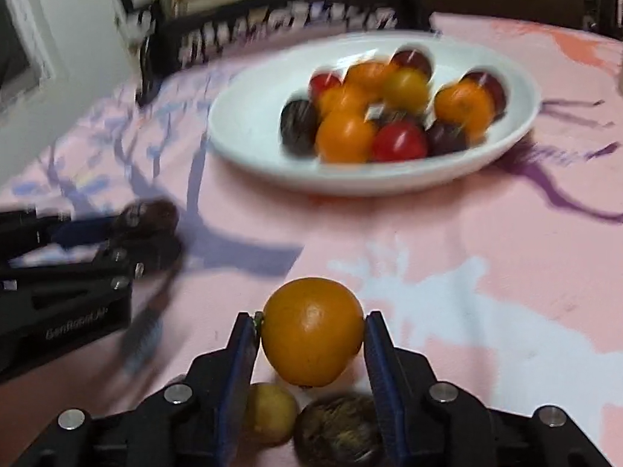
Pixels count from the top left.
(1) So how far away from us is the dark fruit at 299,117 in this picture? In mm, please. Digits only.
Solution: 227
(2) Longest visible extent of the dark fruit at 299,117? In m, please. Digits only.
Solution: 0.037
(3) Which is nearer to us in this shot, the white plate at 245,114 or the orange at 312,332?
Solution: orange
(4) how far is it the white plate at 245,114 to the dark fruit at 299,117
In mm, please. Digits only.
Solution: 91
